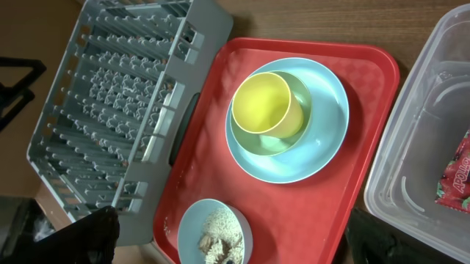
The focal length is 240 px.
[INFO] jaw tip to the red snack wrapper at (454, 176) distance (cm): 25
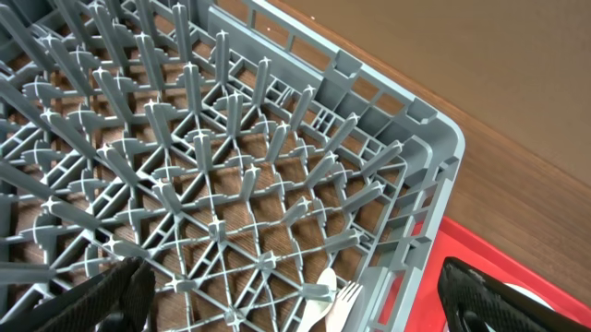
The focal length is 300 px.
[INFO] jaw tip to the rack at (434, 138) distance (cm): 30
